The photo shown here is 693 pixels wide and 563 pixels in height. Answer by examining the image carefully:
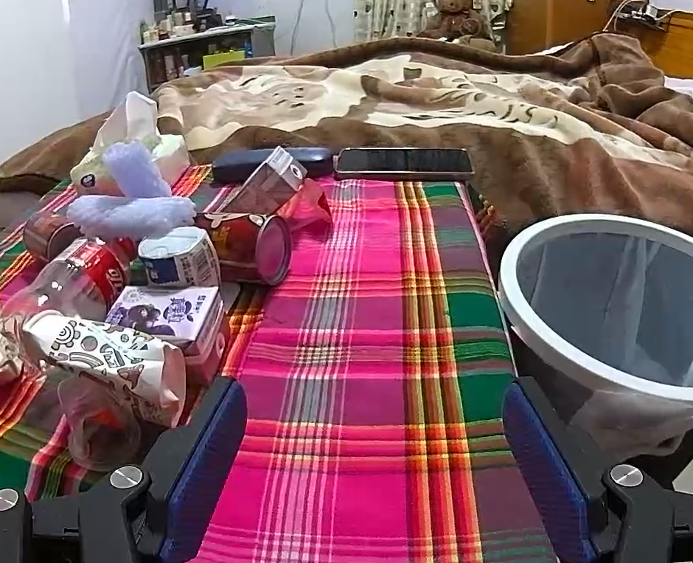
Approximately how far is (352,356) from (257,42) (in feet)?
8.215

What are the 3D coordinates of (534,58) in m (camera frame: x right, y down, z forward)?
(0.679, -0.813, 1.417)

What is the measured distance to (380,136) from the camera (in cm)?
70.6

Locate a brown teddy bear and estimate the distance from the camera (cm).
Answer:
(455, 8), 222.1 cm

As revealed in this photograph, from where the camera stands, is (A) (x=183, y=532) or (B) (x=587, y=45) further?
(B) (x=587, y=45)

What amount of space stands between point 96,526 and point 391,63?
1.625 metres

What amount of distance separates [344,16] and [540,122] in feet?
6.974

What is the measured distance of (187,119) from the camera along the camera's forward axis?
967 mm

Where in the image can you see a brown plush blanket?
(455, 115)

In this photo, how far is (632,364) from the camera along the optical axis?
40.4cm

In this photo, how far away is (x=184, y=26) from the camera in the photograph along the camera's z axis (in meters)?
2.249

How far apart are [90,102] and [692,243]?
2315 millimetres

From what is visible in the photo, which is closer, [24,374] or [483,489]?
[483,489]

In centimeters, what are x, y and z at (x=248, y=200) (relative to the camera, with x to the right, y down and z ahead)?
(-8.3, -6.8, 37.5)

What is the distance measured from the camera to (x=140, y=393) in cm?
19.1

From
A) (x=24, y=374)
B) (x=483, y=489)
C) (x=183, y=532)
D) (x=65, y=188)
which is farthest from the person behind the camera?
(x=65, y=188)

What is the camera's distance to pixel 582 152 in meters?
0.681

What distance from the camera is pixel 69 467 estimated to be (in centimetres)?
19.7

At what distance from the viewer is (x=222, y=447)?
9.8cm
